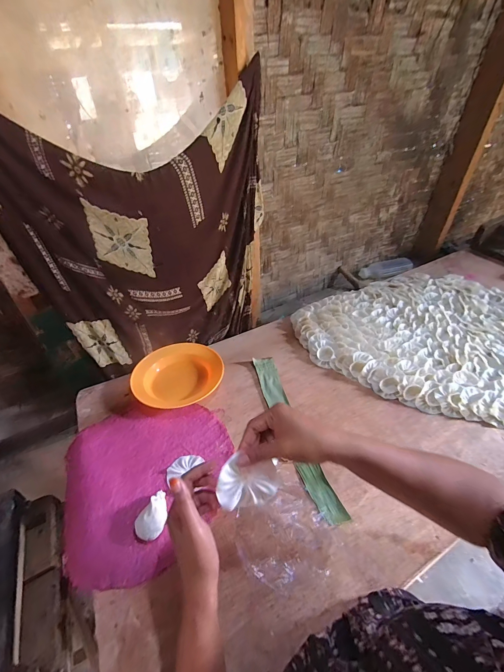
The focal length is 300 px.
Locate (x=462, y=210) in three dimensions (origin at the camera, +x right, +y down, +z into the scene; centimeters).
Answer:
(90.9, -54.3, 131.3)

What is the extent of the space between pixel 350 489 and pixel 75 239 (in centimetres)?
69.6

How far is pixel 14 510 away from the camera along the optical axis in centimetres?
61.2

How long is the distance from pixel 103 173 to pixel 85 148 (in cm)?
10.7

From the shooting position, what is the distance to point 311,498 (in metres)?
0.544

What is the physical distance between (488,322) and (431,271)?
0.383 meters

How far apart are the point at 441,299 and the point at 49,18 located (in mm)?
1088

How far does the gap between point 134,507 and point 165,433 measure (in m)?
0.153

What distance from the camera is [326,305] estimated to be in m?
0.930

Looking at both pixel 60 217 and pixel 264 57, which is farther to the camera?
pixel 264 57

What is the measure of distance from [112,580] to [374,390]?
0.618 metres

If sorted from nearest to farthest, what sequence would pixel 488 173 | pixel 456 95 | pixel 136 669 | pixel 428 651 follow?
pixel 428 651
pixel 136 669
pixel 456 95
pixel 488 173

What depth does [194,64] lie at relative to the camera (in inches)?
23.35

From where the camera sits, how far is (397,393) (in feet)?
2.295

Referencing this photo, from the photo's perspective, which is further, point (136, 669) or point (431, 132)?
point (431, 132)

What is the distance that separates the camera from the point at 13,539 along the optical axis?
1.895 feet

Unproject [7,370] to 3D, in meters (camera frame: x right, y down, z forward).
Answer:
(-0.630, 0.089, 0.785)

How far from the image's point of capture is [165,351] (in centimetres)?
78.3

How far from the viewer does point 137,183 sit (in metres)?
0.579

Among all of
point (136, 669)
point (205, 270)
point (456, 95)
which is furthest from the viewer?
point (456, 95)

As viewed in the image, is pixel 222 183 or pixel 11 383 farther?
pixel 11 383

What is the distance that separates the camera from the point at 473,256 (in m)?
1.127

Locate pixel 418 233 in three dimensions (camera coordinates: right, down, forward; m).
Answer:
(0.703, -0.432, 1.282)
